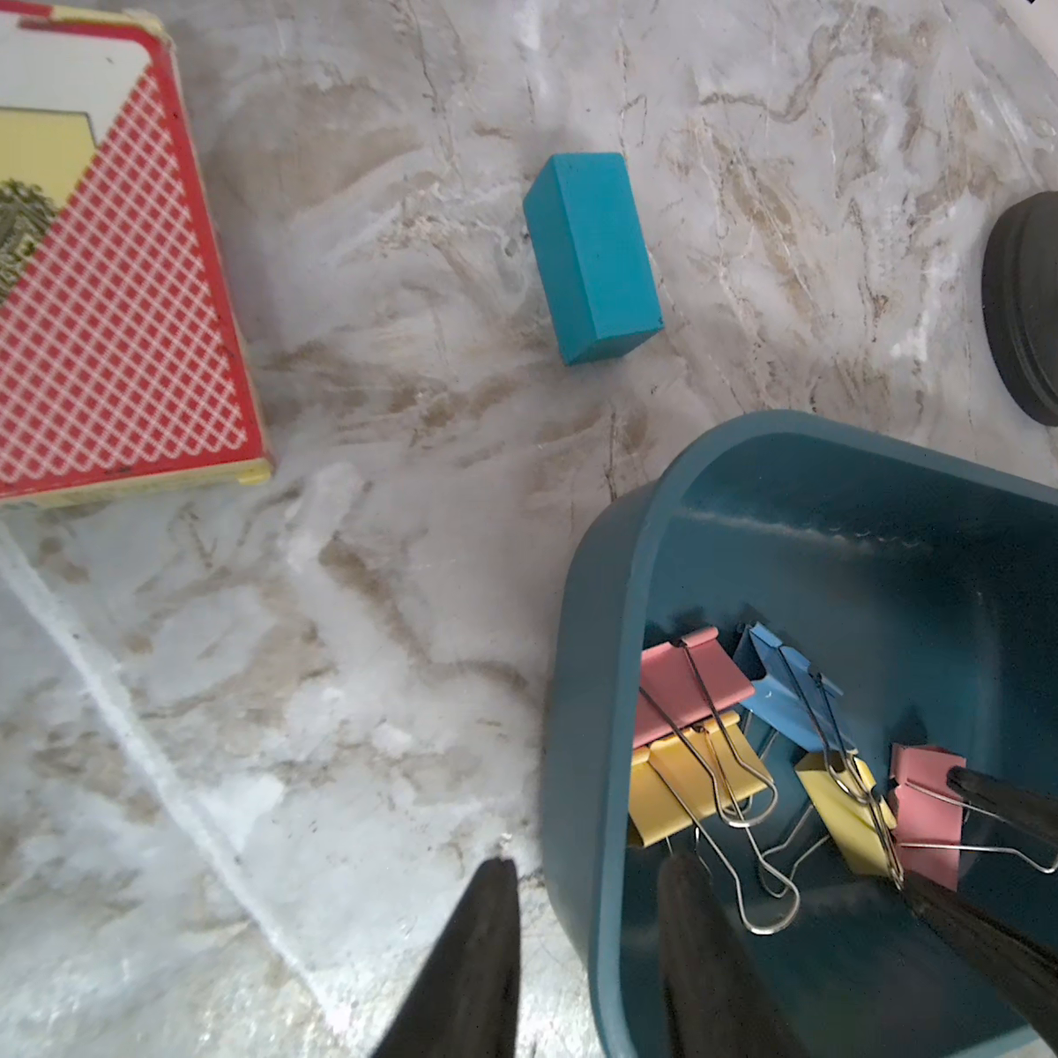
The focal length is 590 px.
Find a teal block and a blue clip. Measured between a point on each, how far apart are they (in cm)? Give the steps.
Teal block: at (580, 207), depth ≈ 17.2 cm
Blue clip: at (792, 699), depth ≈ 21.8 cm
Offset across the image ≈ 16.4 cm
Depth offset = 21.8 − 17.2 = 4.6 cm
Distance = √(offset across the image² + depth offset²) = √(16.4² + 4.6²) = 17.0 cm
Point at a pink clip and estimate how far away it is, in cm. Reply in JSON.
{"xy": [668, 677], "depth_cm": 19.4}
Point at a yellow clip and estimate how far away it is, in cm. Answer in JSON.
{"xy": [657, 813], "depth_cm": 18.5}
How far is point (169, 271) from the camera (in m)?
0.131
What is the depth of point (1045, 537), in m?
0.234
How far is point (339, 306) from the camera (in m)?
0.165
